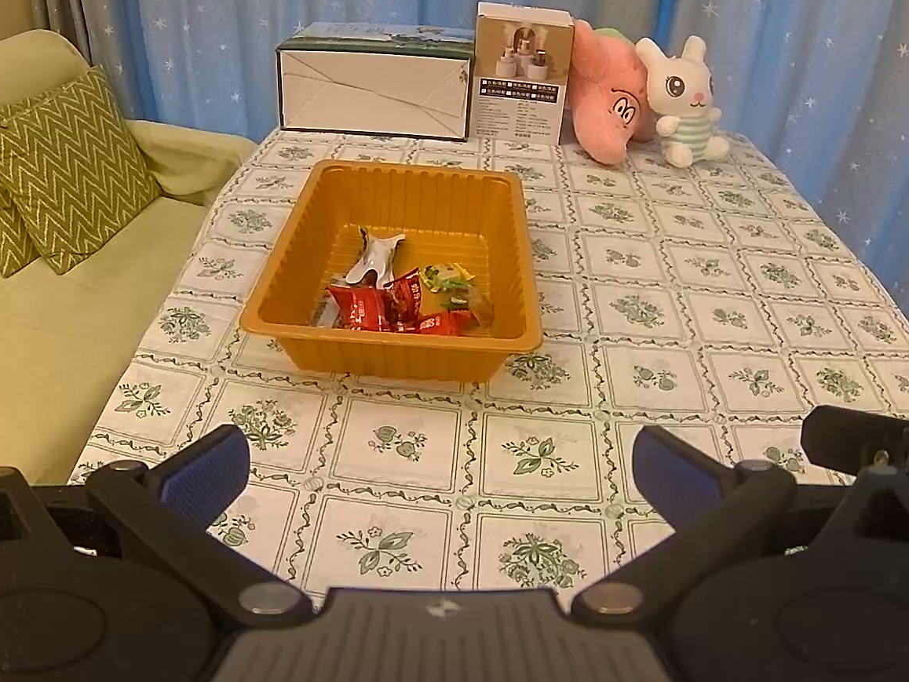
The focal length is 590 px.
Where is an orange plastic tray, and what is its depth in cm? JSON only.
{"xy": [454, 215], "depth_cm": 61.1}
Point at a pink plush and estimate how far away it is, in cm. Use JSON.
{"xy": [607, 73], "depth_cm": 77.4}
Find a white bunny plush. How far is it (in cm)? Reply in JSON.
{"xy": [681, 87], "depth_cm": 73.5}
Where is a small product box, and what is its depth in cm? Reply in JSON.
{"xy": [520, 45], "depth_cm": 74.3}
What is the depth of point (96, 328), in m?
0.942
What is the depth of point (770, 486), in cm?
8.3
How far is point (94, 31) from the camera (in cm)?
123.2
